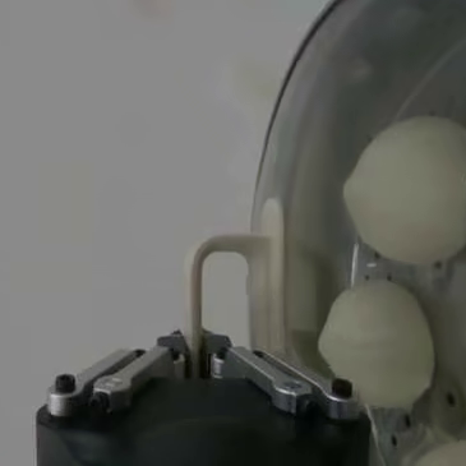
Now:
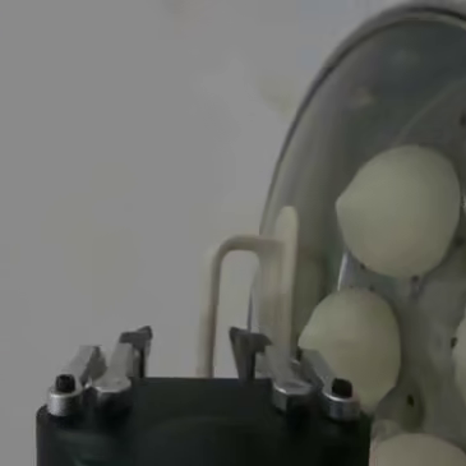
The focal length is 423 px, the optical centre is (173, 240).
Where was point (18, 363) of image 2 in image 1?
[23, 391]
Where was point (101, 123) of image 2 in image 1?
[79, 130]
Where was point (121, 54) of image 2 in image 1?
[92, 56]
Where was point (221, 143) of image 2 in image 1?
[207, 136]
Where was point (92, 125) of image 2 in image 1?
[70, 134]
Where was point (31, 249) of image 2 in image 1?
[22, 271]
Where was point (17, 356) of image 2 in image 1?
[21, 385]
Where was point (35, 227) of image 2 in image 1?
[23, 248]
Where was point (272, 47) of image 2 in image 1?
[248, 30]
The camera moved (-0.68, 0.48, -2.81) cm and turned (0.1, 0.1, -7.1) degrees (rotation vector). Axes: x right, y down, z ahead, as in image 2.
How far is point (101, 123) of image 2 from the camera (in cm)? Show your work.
In image 1: (79, 130)
Lens distortion: small
Corrected for the turn = (79, 130) rotated by (-0.1, -0.1, 7.1) degrees = (93, 120)
Disparity in x = 93 - 101 = -8 px, too small to triangulate
Estimated depth ≈ 61.7 cm
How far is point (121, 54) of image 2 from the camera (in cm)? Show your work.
In image 1: (92, 56)
Lens distortion: small
Corrected for the turn = (92, 56) rotated by (-0.1, -0.1, 7.1) degrees = (115, 48)
Disparity in x = 115 - 121 = -6 px, too small to triangulate
Estimated depth ≈ 64.2 cm
